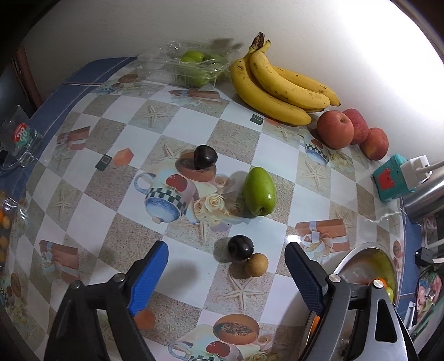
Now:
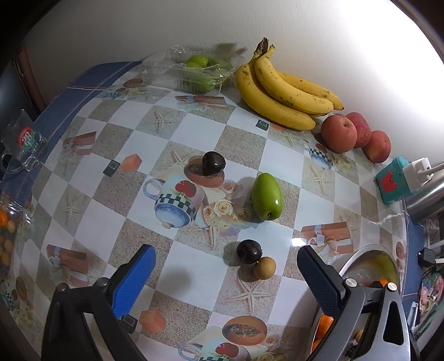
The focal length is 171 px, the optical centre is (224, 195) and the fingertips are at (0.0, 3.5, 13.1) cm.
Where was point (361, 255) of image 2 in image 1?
[357, 253]
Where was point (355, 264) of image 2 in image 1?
[351, 262]
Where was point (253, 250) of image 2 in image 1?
[244, 246]
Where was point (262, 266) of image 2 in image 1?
[254, 262]
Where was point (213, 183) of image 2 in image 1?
[205, 177]
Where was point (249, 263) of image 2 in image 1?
[240, 259]
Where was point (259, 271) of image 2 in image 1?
[250, 268]
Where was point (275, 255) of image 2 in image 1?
[267, 251]
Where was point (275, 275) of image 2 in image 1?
[267, 273]
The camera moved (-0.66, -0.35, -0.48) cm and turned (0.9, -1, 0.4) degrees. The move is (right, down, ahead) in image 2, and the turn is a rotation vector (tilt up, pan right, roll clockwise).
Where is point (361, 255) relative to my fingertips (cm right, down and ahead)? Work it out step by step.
Match in image 1: (357, 253)
Lens distortion: too large to triangulate
Depth by eye ≈ 16.6 cm
Right of the camera ≈ 18.6 cm
Down from the camera ≈ 8.1 cm
From the fingertips = (right, down, depth) - fingertips = (18.6, 8.1, 16.6) - (0.0, 3.5, 13.1) = (18.6, 4.6, 3.5) cm
Between the fingers? no
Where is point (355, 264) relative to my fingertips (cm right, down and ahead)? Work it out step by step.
Match in image 1: (351, 262)
Lens distortion: too large to triangulate
Depth by eye ≈ 18.1 cm
Right of the camera ≈ 19.1 cm
Down from the camera ≈ 10.1 cm
From the fingertips = (right, down, depth) - fingertips = (19.1, 10.1, 18.1) - (0.0, 3.5, 13.1) = (19.1, 6.6, 5.0) cm
Between the fingers? no
